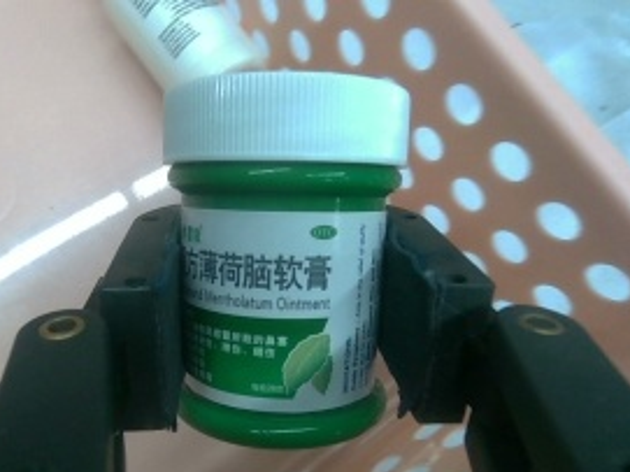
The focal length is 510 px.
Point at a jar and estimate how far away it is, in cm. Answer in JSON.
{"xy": [284, 254], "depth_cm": 8.7}
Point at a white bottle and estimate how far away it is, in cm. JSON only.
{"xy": [180, 40], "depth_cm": 14.3}
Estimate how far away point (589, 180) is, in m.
0.089
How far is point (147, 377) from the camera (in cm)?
8.1
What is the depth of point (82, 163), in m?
0.162
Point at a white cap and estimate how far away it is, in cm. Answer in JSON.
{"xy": [287, 115], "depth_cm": 8.1}
